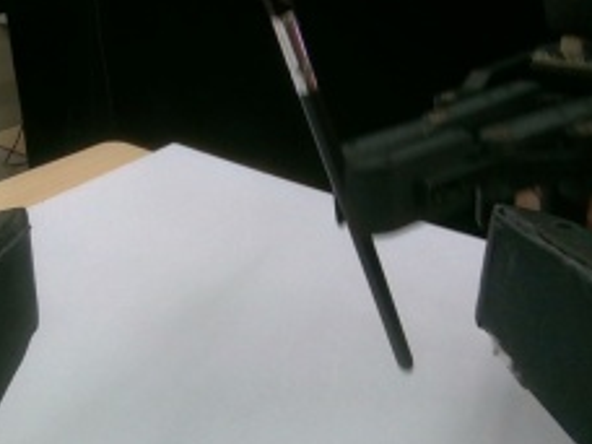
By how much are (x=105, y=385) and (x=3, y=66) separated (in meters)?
1.664

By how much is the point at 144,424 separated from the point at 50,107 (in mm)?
1275

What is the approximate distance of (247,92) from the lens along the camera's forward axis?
1251mm

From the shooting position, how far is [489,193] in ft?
0.571

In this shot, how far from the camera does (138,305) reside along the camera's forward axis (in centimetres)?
39.4

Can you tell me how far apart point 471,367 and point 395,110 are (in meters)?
0.770

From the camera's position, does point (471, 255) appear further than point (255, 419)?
Yes

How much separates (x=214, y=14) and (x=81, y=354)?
104.3 cm

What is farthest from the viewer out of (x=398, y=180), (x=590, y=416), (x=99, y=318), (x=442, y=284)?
(x=442, y=284)

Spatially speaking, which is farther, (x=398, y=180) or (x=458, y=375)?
(x=458, y=375)

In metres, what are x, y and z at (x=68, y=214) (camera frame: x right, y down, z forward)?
(-0.208, -0.007, 0.489)

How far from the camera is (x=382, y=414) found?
1.126 ft

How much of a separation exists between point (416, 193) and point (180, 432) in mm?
209

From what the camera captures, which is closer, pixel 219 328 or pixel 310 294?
pixel 219 328

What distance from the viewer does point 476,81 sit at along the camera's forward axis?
22.0cm

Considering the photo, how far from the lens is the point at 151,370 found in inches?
13.44

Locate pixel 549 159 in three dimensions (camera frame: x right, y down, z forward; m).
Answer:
(0.069, -0.018, 0.170)

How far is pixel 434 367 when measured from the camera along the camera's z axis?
384 mm

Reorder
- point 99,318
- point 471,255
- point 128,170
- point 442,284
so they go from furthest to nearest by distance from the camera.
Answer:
point 128,170, point 471,255, point 442,284, point 99,318

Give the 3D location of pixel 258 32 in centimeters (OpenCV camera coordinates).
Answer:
(-8.2, -40.1, 117.9)

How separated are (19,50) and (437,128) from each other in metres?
1.313

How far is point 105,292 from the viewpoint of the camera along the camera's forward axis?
0.401 metres

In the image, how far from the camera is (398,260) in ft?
1.615
